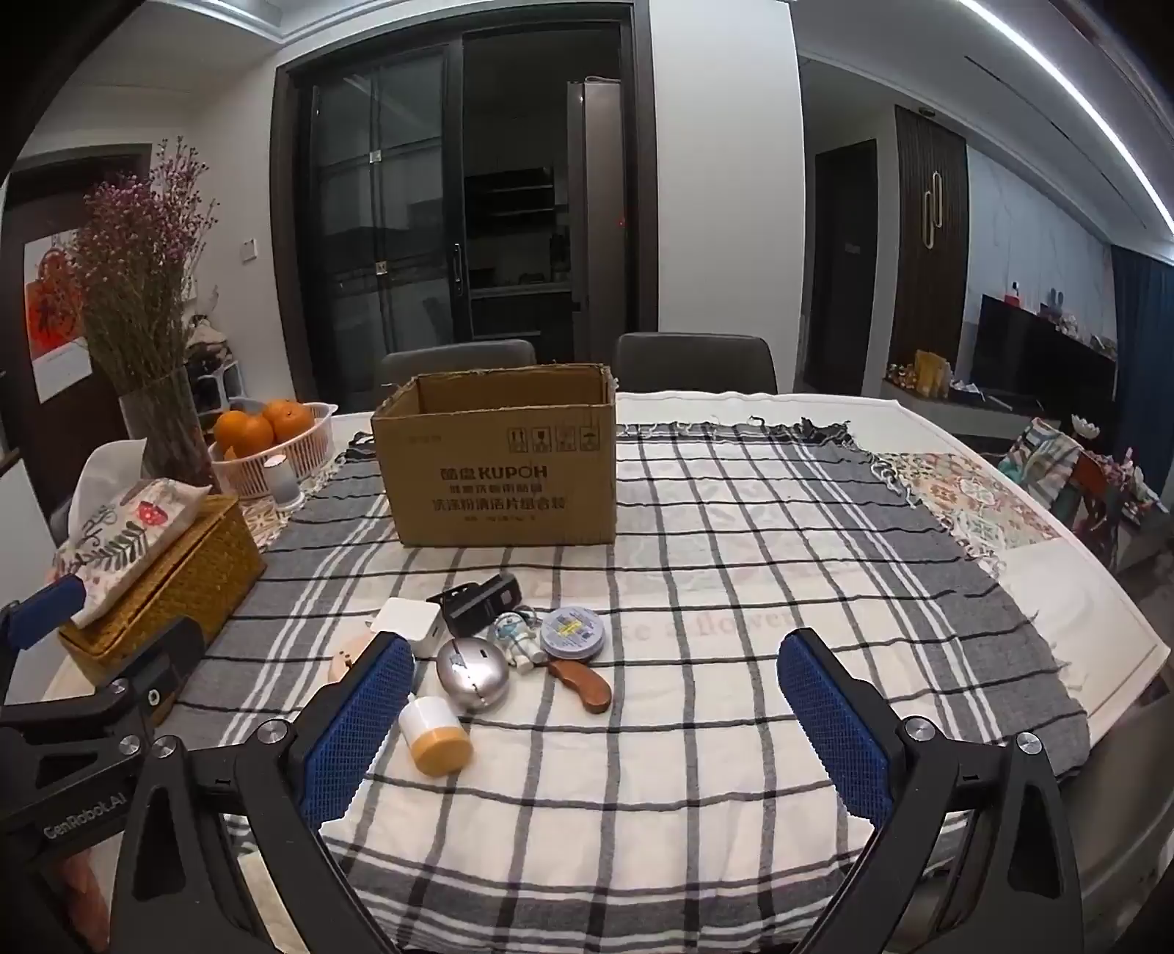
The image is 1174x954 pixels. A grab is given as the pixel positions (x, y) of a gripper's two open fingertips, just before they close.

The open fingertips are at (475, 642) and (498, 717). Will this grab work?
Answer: Yes

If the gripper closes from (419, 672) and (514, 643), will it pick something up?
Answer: No

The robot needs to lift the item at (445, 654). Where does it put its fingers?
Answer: [[431, 693], [521, 665]]

